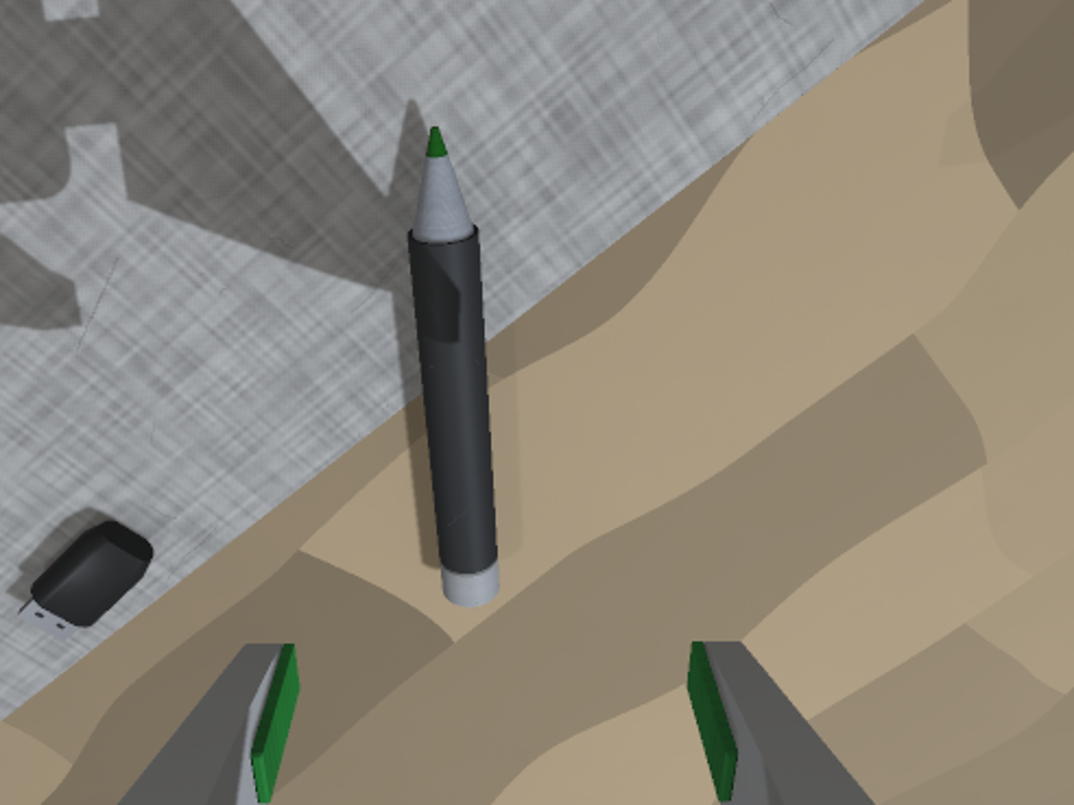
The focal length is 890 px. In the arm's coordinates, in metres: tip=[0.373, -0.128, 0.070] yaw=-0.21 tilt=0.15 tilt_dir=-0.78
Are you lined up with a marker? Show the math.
Marker: at (455, 380)
Spot straight below the gripper: (454, 443)
Gap right in the picture ≈ 0.000 m
Gap up in the picture ≈ 0.017 m
Picture right, in the arm's axes = (cos(yaw), sin(yaw)) = (cos(-0.21), sin(-0.21)) = (0.978, -0.208)
Picture up, in the arm's axes = (-sin(yaw), cos(yaw)) = (0.208, 0.978)
Move = gap right × picture right + gap up × picture up = 0.000 × (0.978, -0.208) + 0.017 × (0.208, 0.978) = (0.004, 0.017) m
New position = tip + move = (0.373, -0.128) + (0.004, 0.017) = (0.377, -0.111) m
Distance to move = √(0.004² + 0.017²) = 0.017 m
Lined up (within 0.02 m)? 0.017 < 0.02, so yes
